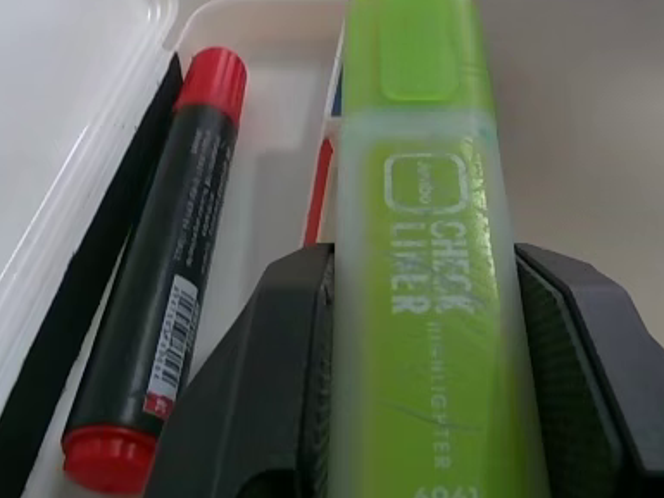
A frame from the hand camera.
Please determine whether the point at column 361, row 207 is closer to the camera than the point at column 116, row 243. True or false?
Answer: True.
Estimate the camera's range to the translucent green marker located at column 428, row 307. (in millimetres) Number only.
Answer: 83
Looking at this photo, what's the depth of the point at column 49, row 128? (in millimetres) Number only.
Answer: 158
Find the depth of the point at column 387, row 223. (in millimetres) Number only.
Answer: 92
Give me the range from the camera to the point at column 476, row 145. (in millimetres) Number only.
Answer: 99
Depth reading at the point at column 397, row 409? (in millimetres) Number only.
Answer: 76
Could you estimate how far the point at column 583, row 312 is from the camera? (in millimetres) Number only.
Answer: 73
